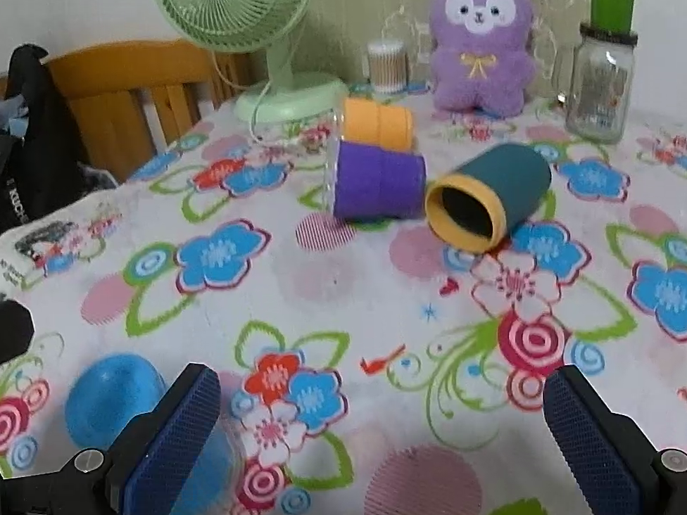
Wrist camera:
Would making a life-size cutout of the purple plush toy as large as the purple cup really is require scaling it up?
Options: no | yes
no

Reading this photo right to left, which comes first, the purple plush toy or the purple cup?
Options: the purple plush toy | the purple cup
the purple plush toy

When shrinking the frame from the right edge only, which survives the crop longest, the purple plush toy or the purple cup?
Options: the purple plush toy | the purple cup
the purple cup

If you need the longer item, which of the purple plush toy or the purple cup should you not choose?
Options: the purple plush toy | the purple cup
the purple cup

Would the purple cup take up less of the picture if it were relocated to the purple plush toy's position?
Options: yes | no
yes

Lowering the maximum range of a depth filter until one of the purple plush toy or the purple cup is dropped, which goes first?
Options: the purple cup | the purple plush toy
the purple plush toy

